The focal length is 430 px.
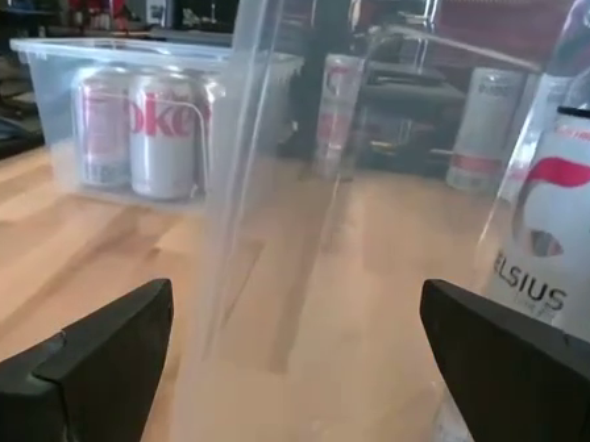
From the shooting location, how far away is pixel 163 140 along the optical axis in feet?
1.235

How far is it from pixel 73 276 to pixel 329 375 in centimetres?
19.4

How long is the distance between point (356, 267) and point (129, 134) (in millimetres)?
241

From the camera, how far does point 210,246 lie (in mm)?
354

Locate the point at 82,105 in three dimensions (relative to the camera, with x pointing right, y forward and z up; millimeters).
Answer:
(-198, 380, 107)

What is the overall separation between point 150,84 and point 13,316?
21.2 centimetres

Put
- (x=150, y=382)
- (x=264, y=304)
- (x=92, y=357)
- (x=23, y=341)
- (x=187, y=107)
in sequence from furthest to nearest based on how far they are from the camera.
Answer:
(x=187, y=107)
(x=264, y=304)
(x=23, y=341)
(x=150, y=382)
(x=92, y=357)

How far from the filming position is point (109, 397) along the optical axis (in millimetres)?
69

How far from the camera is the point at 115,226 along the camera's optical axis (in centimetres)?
37.0

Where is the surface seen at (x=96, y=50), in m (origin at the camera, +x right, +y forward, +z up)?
(-0.170, 0.351, 0.146)

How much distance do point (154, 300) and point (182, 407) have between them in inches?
5.61

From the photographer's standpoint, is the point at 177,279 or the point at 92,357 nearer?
the point at 92,357

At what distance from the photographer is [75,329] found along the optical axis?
7.3cm

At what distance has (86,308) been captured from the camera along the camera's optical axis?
26.5cm

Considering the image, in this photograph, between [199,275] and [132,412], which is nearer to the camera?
[132,412]

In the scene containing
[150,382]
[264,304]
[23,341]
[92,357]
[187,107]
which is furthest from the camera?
[187,107]

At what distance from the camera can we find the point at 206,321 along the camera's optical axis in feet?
0.885

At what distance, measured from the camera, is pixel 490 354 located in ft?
0.272

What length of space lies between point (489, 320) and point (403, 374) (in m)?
0.181

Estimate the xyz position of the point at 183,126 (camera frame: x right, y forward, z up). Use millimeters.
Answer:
(-100, 374, 84)

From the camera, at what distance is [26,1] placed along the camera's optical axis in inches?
124.12

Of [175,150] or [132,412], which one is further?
[175,150]

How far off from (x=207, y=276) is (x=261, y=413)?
0.423 ft
